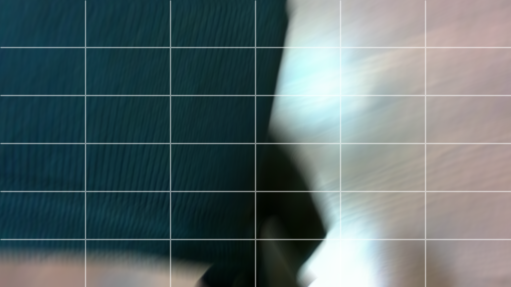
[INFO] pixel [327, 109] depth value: 38.9cm.
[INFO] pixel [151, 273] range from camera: 47.0cm.
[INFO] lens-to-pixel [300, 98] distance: 39.9cm.
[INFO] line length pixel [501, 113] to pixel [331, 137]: 21.7cm.
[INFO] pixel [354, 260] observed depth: 38.6cm.
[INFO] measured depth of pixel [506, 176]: 33.9cm.
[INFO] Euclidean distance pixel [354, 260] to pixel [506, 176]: 23.1cm.
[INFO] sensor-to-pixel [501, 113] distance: 33.8cm.
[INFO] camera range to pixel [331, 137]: 38.9cm.
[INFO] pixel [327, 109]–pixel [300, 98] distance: 4.5cm.
